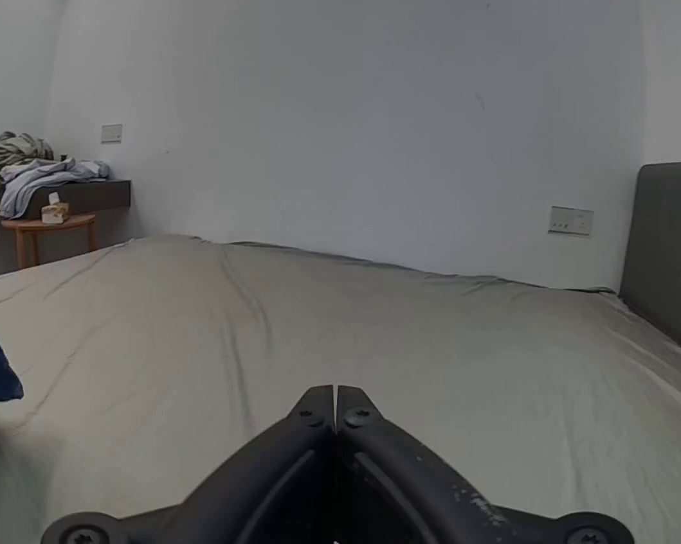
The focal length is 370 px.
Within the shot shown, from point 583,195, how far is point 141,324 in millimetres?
1446

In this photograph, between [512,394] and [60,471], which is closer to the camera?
[60,471]

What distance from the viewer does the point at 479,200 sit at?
1244 millimetres

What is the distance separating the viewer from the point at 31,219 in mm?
1114

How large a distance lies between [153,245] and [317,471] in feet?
5.025

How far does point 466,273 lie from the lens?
132.0 centimetres

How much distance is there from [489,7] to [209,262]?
1.408 metres

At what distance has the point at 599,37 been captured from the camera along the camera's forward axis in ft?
3.102

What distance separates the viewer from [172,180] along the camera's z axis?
1564 millimetres

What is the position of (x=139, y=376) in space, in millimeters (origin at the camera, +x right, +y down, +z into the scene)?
(-341, 187, 553)

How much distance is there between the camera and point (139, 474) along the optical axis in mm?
357

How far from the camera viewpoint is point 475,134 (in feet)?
3.898

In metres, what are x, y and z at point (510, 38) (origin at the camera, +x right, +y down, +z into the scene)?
(0.633, -0.841, 1.054)

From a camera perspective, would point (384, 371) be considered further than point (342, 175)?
No

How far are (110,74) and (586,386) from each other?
2.363 metres

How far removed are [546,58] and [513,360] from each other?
108.7 centimetres

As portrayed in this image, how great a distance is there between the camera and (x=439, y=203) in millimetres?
1288

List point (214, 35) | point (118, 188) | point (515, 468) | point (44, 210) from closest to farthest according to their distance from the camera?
point (515, 468), point (44, 210), point (214, 35), point (118, 188)

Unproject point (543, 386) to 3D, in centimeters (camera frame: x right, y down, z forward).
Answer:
(38.3, 22.7, 61.1)

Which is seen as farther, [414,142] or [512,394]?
[414,142]

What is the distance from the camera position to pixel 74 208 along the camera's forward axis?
1311 millimetres

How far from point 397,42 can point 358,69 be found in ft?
0.601

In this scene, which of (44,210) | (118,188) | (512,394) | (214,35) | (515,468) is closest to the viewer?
(515,468)
